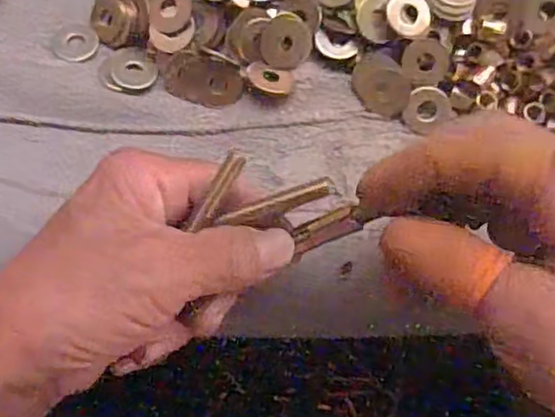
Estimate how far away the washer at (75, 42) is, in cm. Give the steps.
Edges: (51, 44), (100, 44)
Real size: about 2.3 cm
Size in pixels = 100 - 51 = 49 px
Focal length: about 620 px
Depth = focal length * real size / size in pixels = 620 * 2.3 / 49 = 29.1 cm
